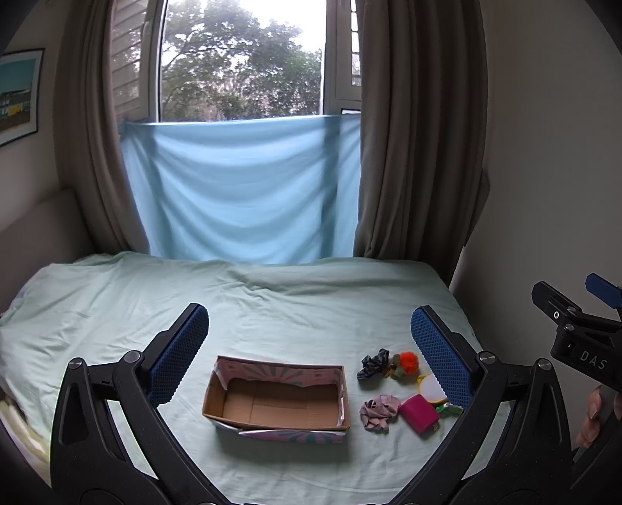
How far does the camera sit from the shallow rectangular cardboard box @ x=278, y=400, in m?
0.53 m
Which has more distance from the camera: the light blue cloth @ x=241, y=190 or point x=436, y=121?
the light blue cloth @ x=241, y=190
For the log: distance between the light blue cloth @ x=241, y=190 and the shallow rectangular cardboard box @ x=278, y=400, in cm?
90 cm
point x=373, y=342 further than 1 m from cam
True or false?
false
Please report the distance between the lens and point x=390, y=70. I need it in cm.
64 cm
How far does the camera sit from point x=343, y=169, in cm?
104 cm
